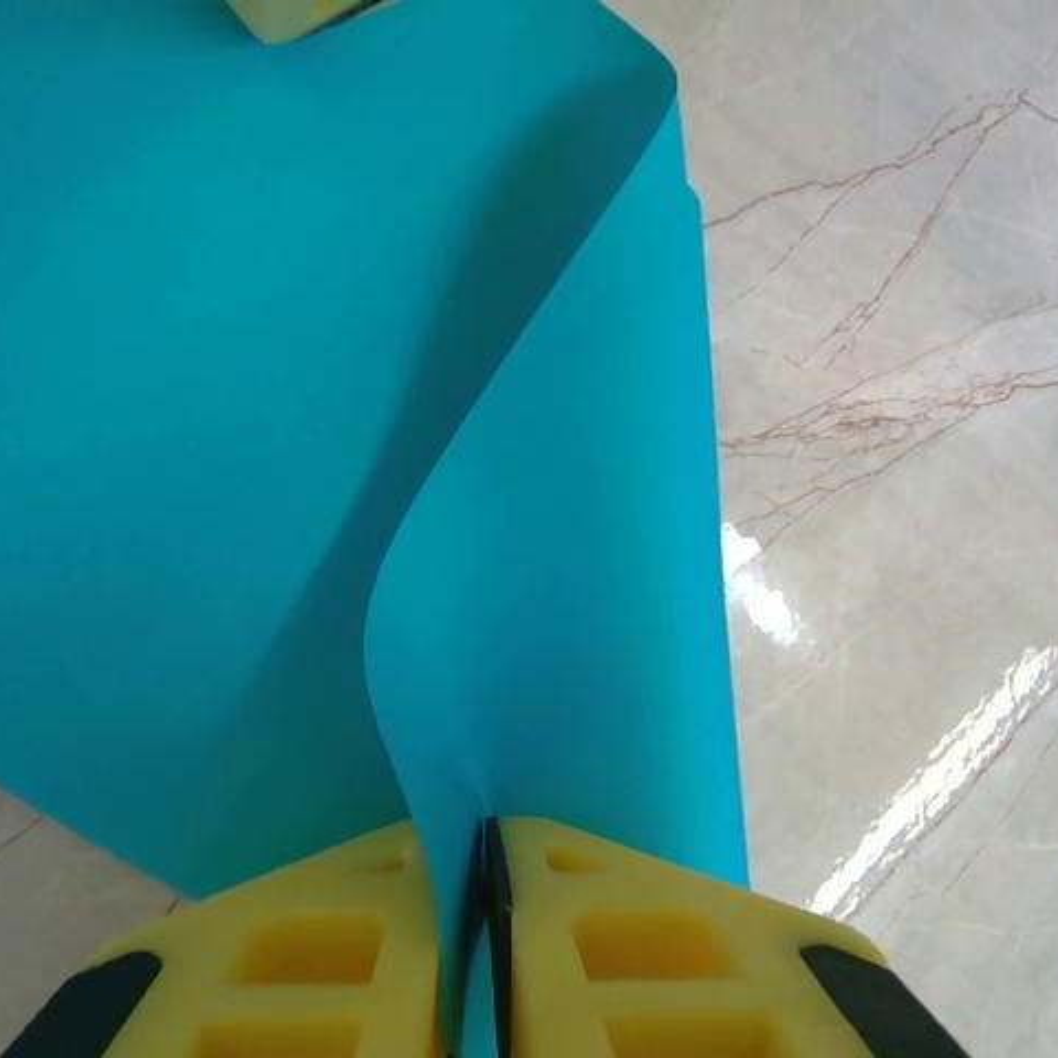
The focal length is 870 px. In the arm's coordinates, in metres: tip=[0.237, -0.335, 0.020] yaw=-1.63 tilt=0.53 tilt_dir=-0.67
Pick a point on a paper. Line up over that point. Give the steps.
Paper: pixel (111, 397)
Where the gripper would land: (474, 855)
Gap right in the image ≈ -0.036 m
Gap up in the image ≈ 0.048 m
Image right, in the arm's axes = (cos(yaw), sin(yaw)) = (cos(-1.63), sin(-1.63)) = (-0.059, -0.998)
Image up, in the arm's axes = (-sin(yaw), cos(yaw)) = (0.998, -0.059)
Move = gap right × image right + gap up × image up = -0.036 × (-0.059, -0.998) + 0.048 × (0.998, -0.059) = (0.050, 0.033) m
New position = tip + move = (0.237, -0.335) + (0.050, 0.033) = (0.287, -0.302) m
Distance to move = √(0.050² + 0.033²) = 0.060 m
Lined up before moving (within 0.02 m)? 0.060 ≥ 0.02, so no
